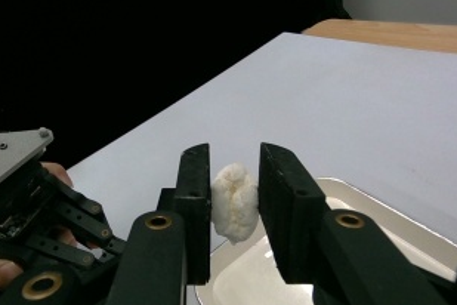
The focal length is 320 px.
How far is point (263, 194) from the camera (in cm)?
9.4
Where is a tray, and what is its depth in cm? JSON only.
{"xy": [246, 298], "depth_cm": 24.0}
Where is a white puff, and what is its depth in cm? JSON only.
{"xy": [232, 187], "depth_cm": 9.7}
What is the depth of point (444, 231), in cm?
22.0
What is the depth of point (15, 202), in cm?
20.4
